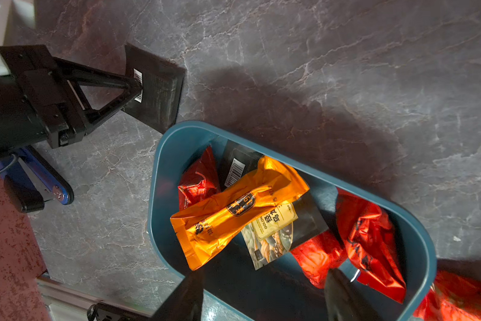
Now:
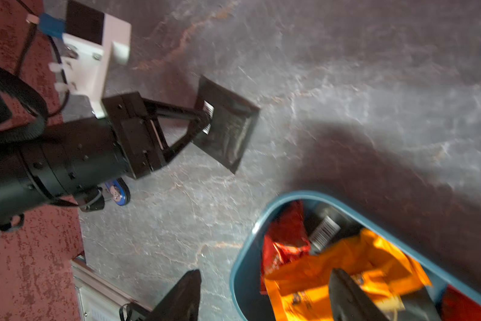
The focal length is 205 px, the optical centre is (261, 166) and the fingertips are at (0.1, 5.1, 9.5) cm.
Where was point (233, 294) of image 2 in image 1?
[154, 244]
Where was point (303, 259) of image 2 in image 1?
[211, 197]
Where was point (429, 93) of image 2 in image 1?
[283, 23]
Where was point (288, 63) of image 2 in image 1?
[172, 24]
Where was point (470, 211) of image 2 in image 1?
[338, 120]
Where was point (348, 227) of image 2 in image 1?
[251, 163]
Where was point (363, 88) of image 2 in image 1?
[234, 32]
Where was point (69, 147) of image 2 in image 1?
out of view
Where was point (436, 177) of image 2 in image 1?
[306, 97]
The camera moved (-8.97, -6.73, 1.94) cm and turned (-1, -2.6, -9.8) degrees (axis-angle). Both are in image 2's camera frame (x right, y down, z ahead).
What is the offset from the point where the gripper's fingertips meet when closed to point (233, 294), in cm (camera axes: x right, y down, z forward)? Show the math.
Same point in image 1: (154, 244)
Lens distortion: small
With the camera's turn undone = (154, 244) rotated by (1, 2.6, 9.8) degrees = (155, 220)
Shift in x = 155 − 233 = -78 px
Pixels from centre = 155 − 261 = -106 px
Depth = (focal length × move right − pixels from centre × move ahead) / shift = (205 × (-8.97) − (-106) × 1.94) / (-78) = (-1838.85 − (-205.64)) / (-78) = -1633.21 / (-78) = 20.9 cm
Right of the camera ≈ -2.9 cm
Down from the camera ≈ 12.1 cm
Offset = (right, down, depth) − fingertips = (-2.9, 12.1, 20.9) − (0.1, 5.1, 9.5) = (-3.0, 7.0, 11.4) cm
Would the fingertips close on that exact spot? no
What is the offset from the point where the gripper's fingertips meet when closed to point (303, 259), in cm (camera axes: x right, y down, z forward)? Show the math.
Same point in image 1: (211, 197)
Lens distortion: small
With the camera's turn undone = (211, 197) rotated by (1, 2.6, 9.8) degrees = (217, 185)
Shift in x = 217 − 303 = -86 px
Pixels from centre = 217 − 261 = -44 px
Depth = (focal length × move right − pixels from centre × move ahead) / shift = (205 × (-8.97) − (-44) × 1.94) / (-86) = (-1838.85 − (-85.36)) / (-86) = -1753.49 / (-86) = 20.4 cm
Right of the camera ≈ 4.1 cm
Down from the camera ≈ 8.6 cm
Offset = (right, down, depth) − fingertips = (4.1, 8.6, 20.4) − (0.1, 5.1, 9.5) = (4.0, 3.5, 10.9) cm
Would the fingertips close on that exact spot? no
